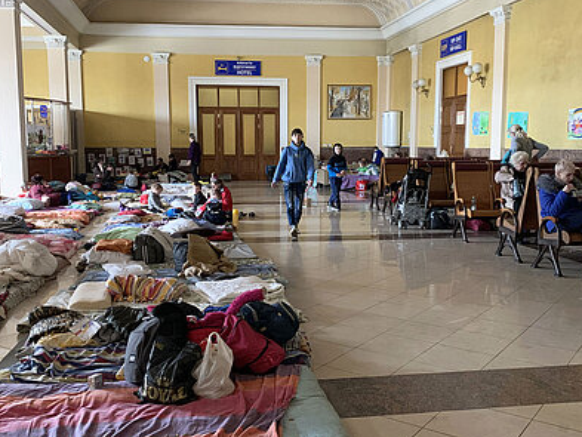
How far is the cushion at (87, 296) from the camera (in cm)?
517.2
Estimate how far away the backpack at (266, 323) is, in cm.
398.4
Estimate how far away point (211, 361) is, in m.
3.379
